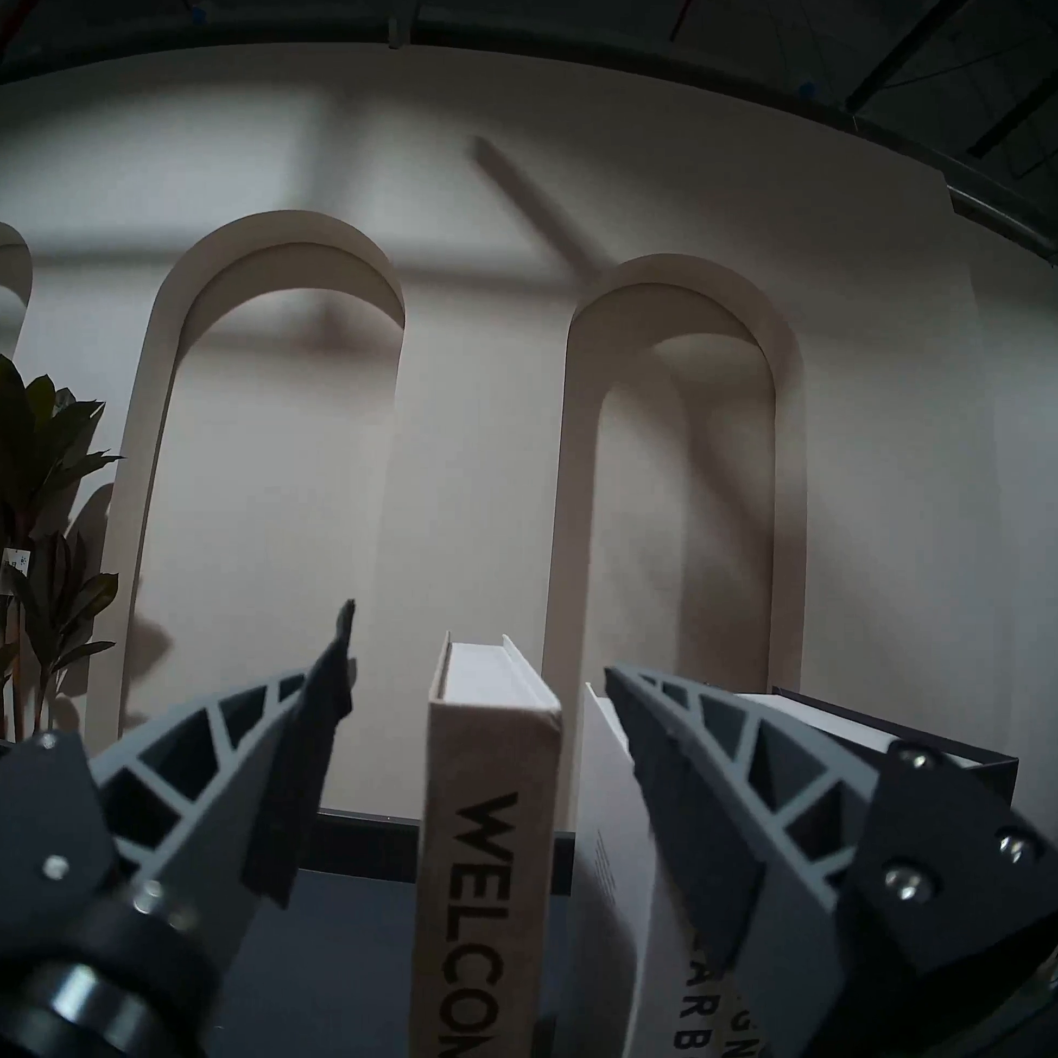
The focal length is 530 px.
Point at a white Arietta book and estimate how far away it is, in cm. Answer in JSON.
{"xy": [492, 719], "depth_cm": 11.3}
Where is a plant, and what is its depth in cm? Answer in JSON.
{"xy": [24, 457], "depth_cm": 121.4}
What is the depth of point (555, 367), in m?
1.558
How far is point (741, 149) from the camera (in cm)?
170.2
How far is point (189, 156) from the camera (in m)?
1.589
